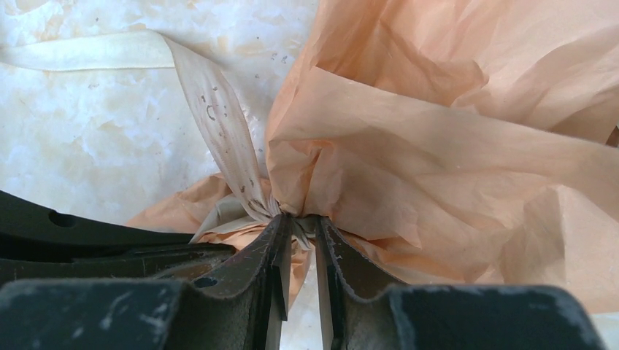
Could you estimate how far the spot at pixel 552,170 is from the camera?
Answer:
0.100m
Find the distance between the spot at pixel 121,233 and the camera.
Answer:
0.129m
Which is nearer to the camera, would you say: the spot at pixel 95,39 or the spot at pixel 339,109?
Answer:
The spot at pixel 339,109
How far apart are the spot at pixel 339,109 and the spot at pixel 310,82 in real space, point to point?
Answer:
0.014m
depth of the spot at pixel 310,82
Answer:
0.113m
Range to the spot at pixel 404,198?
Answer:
0.130m
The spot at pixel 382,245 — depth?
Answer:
0.142m
